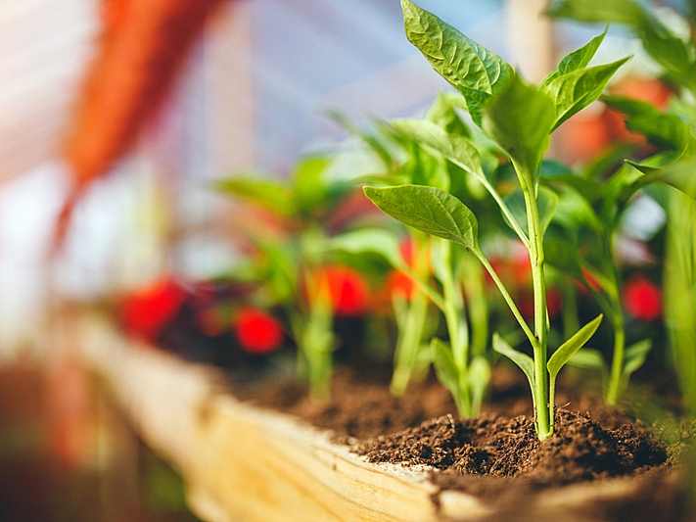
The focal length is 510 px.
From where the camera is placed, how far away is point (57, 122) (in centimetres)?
346

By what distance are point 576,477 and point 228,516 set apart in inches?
18.8

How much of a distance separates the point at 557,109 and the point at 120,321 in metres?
2.16

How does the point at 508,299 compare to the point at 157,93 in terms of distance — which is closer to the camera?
the point at 508,299

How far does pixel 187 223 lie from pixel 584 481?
11.0ft

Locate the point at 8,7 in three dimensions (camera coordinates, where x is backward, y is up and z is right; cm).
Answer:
(-179, 88, -118)

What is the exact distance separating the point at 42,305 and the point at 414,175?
551cm

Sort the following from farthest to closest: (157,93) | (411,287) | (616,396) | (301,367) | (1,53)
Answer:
(1,53) → (157,93) → (301,367) → (411,287) → (616,396)

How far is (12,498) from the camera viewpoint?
3067 mm

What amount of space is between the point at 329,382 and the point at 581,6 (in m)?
0.55

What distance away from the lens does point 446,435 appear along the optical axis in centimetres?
33

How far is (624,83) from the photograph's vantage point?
1.11m

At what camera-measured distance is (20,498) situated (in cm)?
304

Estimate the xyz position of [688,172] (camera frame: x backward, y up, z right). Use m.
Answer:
(-0.22, 0.04, 0.15)

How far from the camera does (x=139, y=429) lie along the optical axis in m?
1.40

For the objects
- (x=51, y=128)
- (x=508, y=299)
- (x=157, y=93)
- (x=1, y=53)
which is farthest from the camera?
(x=51, y=128)

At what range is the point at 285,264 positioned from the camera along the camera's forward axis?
0.71 meters

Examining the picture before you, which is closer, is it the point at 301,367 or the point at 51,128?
the point at 301,367

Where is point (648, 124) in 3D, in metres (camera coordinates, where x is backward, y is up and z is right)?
(-0.32, 0.09, 0.19)

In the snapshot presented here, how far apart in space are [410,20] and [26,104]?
3.32 metres

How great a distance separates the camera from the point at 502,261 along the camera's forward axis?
63cm

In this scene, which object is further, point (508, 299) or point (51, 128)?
point (51, 128)

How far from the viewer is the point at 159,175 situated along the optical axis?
8.03ft
